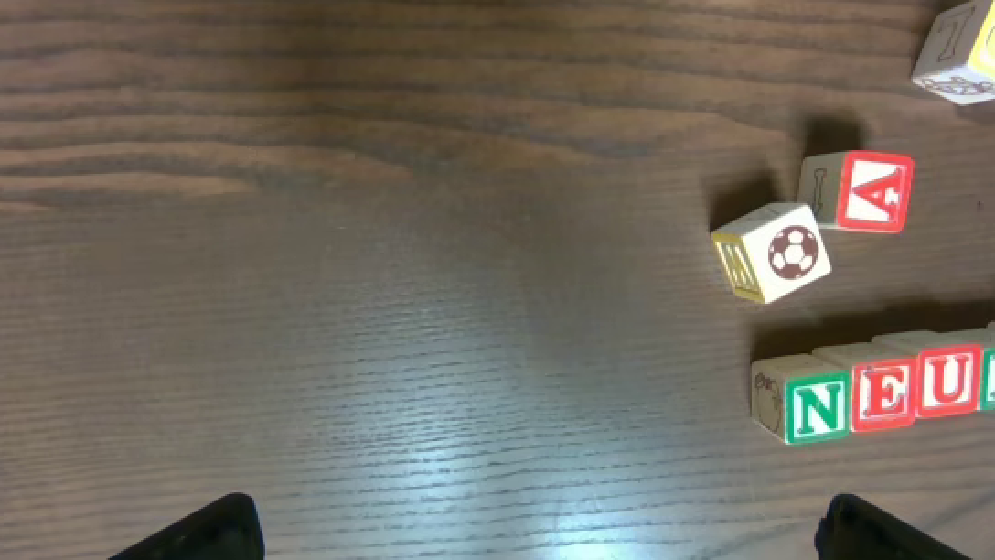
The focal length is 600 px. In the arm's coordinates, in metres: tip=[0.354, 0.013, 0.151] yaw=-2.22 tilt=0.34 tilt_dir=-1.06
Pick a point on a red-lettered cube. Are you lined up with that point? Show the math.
Red-lettered cube: pixel (946, 390)
Spot straight below the gripper: (477, 344)
Error right in the picture ≈ 0.196 m
Error up in the picture ≈ -0.015 m
Picture right, in the arm's axes = (cos(yaw), sin(yaw)) = (cos(-2.22), sin(-2.22)) = (-0.605, -0.797)
Picture up, in the arm's axes = (-sin(yaw), cos(yaw)) = (0.797, -0.605)
Move = error right × picture right + error up × picture up = 0.196 × (-0.605, -0.797) + (-0.015) × (0.797, -0.605) = (-0.131, -0.147) m
Target = tip + move = (0.354, 0.013) + (-0.131, -0.147) = (0.223, -0.134) m
Length of the move = √((-0.131)² + (-0.147)²) = 0.197 m
Lined up (within 0.02 m)? 0.197 ≥ 0.02, so no
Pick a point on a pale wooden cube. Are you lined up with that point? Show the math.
Pale wooden cube: pixel (853, 182)
Spot straight below the gripper: (477, 344)
Error right in the picture ≈ 0.144 m
Error up in the picture ≈ 0.069 m
Picture right, in the arm's axes = (cos(yaw), sin(yaw)) = (cos(-2.22), sin(-2.22)) = (-0.605, -0.797)
Picture up, in the arm's axes = (-sin(yaw), cos(yaw)) = (0.797, -0.605)
Move = error right × picture right + error up × picture up = 0.144 × (-0.605, -0.797) + 0.069 × (0.797, -0.605) = (-0.032, -0.157) m
Target = tip + move = (0.354, 0.013) + (-0.032, -0.157) = (0.322, -0.144) m
Length of the move = √((-0.032)² + (-0.157)²) = 0.160 m
Lined up (within 0.02 m)? 0.160 ≥ 0.02, so no
